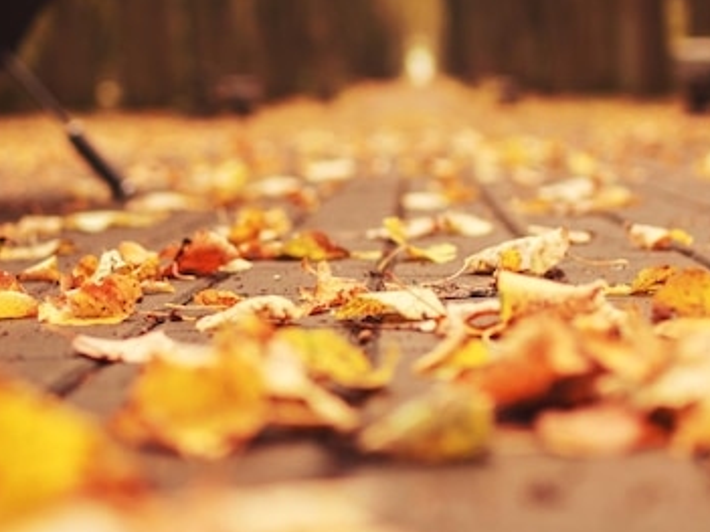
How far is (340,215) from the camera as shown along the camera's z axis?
15.4ft

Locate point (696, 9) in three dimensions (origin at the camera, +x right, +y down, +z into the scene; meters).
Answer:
(4.53, -3.41, 17.53)

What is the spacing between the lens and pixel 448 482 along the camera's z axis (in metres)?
1.45

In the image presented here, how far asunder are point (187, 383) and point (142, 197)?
4.28m

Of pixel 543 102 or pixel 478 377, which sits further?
pixel 543 102

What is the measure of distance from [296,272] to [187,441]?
5.56ft

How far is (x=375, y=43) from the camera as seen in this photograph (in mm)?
52623

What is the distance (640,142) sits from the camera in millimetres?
9284

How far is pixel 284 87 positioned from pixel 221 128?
1114cm

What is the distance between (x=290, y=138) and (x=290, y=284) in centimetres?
885

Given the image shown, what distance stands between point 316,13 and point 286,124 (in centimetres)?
1408

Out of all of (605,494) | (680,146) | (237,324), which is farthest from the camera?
(680,146)

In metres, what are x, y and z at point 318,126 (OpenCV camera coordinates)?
(-0.40, -1.52, 14.34)

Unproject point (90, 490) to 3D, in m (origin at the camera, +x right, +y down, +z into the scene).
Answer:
(-0.26, 0.22, 1.31)

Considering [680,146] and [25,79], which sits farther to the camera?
[680,146]

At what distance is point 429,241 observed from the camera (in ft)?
12.4

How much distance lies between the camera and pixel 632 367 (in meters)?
1.70

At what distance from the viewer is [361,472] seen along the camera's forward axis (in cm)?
148

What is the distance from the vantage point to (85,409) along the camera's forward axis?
70.8 inches

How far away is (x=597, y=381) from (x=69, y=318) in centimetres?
117

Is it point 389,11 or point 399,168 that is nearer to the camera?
point 399,168

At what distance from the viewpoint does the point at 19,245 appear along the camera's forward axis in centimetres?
408

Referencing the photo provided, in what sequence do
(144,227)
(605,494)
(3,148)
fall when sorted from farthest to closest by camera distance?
(3,148) → (144,227) → (605,494)
